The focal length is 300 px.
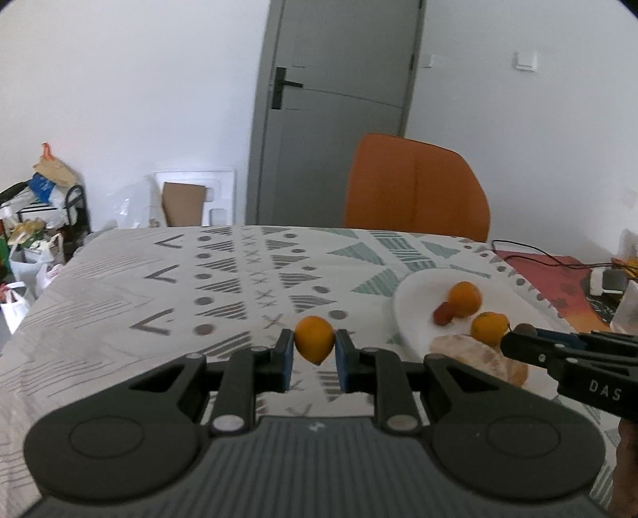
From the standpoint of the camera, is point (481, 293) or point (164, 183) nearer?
point (481, 293)

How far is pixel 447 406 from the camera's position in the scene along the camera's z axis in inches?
2.65

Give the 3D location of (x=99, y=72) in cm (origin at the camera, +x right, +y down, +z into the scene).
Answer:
(-118.0, -105.2, 101.1)

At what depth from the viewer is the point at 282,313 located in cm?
27.9

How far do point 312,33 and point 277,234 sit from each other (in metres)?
1.42

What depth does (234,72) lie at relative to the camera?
1253mm

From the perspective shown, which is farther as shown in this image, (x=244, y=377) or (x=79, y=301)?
(x=79, y=301)

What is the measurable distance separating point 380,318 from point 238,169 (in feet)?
4.76

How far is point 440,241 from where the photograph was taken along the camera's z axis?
52.3cm

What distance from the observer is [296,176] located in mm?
1617

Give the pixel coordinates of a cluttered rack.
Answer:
(44,207)

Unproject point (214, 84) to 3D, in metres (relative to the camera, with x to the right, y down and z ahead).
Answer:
(-0.529, -0.942, 1.262)

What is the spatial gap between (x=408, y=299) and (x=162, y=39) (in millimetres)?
1683

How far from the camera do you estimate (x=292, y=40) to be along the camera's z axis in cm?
121.7

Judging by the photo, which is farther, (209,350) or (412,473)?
(209,350)

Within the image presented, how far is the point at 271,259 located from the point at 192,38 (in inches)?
58.61

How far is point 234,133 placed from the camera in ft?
4.68

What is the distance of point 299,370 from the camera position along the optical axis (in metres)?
0.23
